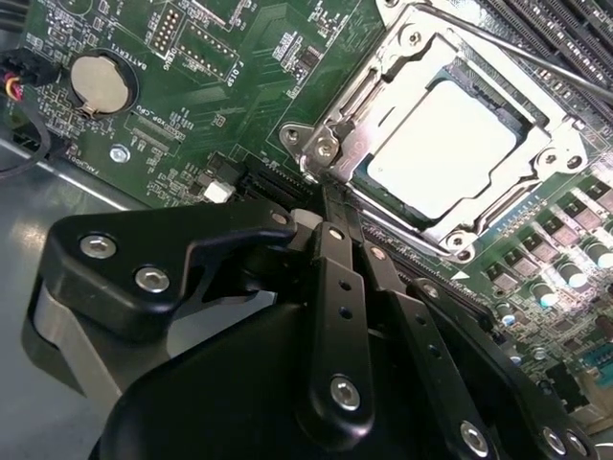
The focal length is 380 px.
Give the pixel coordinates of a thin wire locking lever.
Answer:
[531,57]

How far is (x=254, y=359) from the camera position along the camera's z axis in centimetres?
6.9

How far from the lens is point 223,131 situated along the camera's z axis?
14.6 cm

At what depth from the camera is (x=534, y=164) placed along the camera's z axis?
0.463 ft

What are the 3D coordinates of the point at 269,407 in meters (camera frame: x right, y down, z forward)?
(-0.006, 0.029, 0.062)

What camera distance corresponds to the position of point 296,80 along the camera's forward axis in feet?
0.441

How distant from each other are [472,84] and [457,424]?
109 millimetres

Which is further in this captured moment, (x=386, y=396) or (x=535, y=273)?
(x=535, y=273)

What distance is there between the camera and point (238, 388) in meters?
0.063

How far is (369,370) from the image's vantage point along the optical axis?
7.0cm

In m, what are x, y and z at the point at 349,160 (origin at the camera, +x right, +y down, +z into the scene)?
(0.017, -0.025, 0.142)

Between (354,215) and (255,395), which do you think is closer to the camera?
(255,395)

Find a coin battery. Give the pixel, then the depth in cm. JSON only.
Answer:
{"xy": [99, 85], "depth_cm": 13.2}

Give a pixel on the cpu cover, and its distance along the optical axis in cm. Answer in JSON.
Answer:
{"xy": [551, 157], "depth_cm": 14.0}

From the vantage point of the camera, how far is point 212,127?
14.5 cm

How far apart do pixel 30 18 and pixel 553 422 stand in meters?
0.191

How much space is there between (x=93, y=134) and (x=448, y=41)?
0.135m

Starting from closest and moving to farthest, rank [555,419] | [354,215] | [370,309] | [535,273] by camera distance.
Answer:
[555,419] → [370,309] → [354,215] → [535,273]

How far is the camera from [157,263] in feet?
0.244

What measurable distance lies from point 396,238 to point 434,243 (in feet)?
0.055
